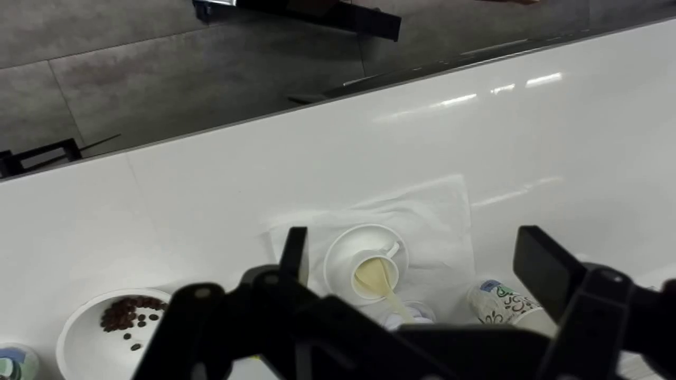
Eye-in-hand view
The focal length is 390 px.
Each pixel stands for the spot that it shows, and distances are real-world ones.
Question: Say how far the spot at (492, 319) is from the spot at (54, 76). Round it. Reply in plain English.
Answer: Best guess: 126 cm.

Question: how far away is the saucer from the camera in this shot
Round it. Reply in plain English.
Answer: It's roughly 51 cm from the lens.

